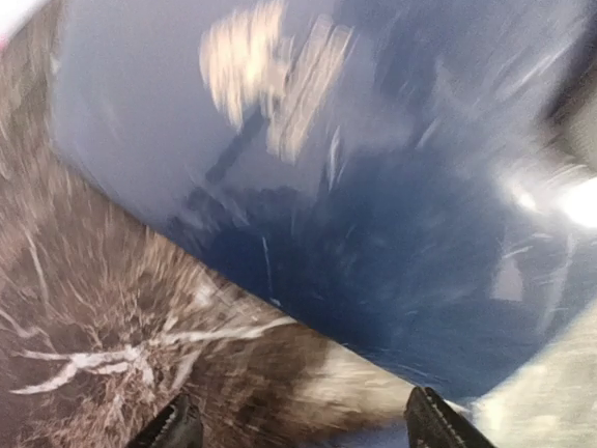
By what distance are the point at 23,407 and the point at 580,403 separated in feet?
0.948

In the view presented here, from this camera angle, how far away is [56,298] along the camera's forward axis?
13.4cm

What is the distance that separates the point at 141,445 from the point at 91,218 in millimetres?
113

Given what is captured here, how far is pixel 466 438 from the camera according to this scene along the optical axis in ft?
0.205

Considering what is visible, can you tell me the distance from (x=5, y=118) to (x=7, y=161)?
0.031 meters

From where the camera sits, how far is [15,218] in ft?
0.462

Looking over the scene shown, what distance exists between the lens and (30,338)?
0.129 m

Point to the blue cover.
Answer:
(390,179)

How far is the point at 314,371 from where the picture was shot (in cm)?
13.5

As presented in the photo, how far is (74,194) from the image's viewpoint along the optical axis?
146 mm

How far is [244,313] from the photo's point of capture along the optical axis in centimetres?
13.9

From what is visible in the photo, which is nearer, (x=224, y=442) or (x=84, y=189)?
(x=224, y=442)

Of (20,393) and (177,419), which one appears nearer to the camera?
(177,419)

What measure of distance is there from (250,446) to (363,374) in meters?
0.056

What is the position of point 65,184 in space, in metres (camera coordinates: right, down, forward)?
(-0.113, -0.019, 0.146)

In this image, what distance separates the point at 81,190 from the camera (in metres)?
0.146

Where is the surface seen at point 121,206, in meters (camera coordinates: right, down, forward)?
(-0.079, -0.008, 0.145)
